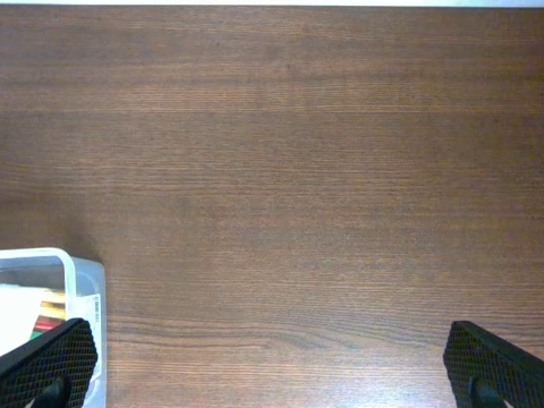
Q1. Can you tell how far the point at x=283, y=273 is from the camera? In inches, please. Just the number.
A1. 16.5

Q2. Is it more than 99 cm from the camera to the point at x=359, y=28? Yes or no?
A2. No.

